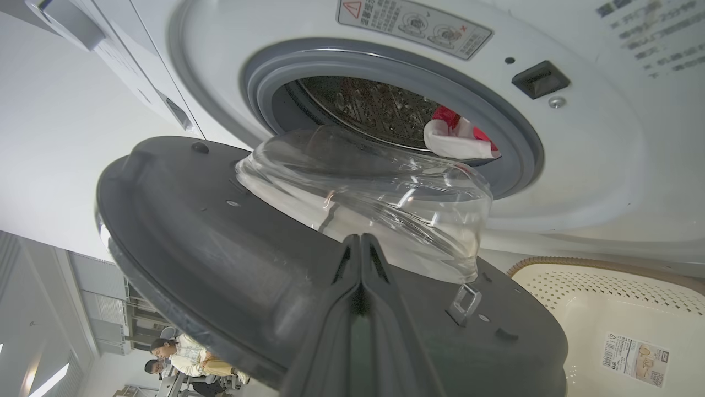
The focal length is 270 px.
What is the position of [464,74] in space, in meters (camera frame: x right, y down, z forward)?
(0.067, -0.072, 0.158)

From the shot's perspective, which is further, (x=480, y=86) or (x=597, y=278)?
(x=597, y=278)

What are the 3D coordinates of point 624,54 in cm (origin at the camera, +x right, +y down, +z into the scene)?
(11.4, -5.9, 10.7)

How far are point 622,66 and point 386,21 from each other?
0.109 m

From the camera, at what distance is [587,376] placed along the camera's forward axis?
43.1 cm

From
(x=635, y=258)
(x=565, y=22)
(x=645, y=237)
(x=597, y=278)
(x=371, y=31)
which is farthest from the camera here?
(x=597, y=278)

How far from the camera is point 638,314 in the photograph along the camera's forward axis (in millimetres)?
408

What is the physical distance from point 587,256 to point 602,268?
5.0 centimetres

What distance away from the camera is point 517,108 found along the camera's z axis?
0.170 m

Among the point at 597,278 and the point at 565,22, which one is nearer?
the point at 565,22

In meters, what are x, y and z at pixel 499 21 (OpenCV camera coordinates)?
(0.065, -0.077, 0.116)

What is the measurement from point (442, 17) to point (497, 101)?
2.74 inches

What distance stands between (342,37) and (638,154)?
20.2 cm

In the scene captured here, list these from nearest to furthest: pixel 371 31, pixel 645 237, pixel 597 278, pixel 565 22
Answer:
1. pixel 565 22
2. pixel 371 31
3. pixel 645 237
4. pixel 597 278

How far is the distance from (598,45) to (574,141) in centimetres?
9.2

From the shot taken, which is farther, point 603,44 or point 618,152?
point 618,152

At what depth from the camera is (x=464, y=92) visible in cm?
16.9

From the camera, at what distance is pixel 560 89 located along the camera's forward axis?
5.60 inches

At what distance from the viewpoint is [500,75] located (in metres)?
0.148

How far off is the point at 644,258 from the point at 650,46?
1.141ft

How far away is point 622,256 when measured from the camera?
1.117ft

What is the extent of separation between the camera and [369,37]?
0.514ft

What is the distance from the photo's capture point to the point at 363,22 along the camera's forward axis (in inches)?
5.78
